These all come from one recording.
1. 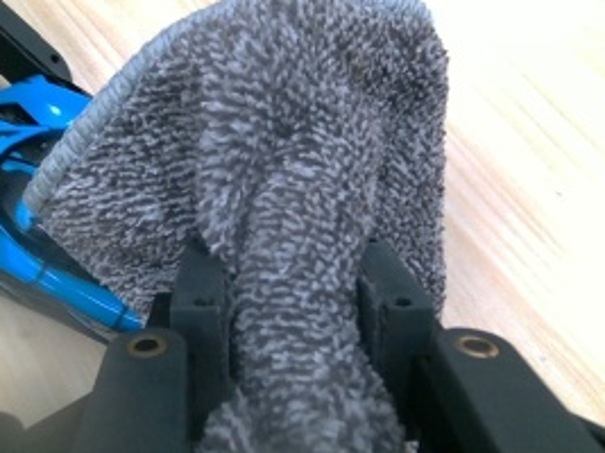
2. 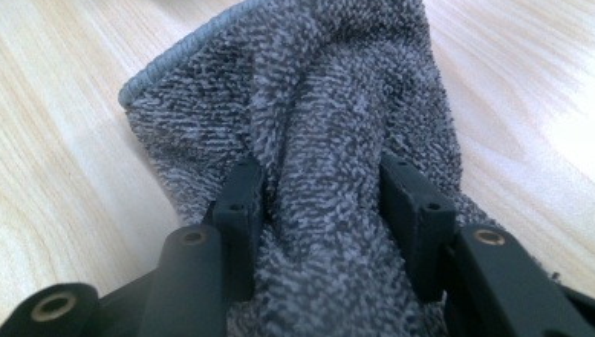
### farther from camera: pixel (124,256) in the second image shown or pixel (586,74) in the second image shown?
Pixel (586,74) in the second image shown is farther.

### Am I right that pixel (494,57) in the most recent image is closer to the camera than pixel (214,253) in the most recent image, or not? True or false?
False.

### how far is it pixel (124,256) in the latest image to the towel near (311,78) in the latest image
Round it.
Looks like 8 cm.

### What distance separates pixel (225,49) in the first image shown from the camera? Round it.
9 cm from the camera.

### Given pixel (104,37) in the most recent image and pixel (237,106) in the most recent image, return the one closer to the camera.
Pixel (237,106) in the most recent image, by the look of it.

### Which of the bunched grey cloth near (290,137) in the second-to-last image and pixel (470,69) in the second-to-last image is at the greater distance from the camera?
Pixel (470,69) in the second-to-last image.

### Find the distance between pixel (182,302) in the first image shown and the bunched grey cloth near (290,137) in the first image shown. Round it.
Somewhere around 4 cm.

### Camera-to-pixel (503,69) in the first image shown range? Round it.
The depth is 23 cm.

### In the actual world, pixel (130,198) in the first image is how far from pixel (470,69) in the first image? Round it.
Roughly 18 cm.

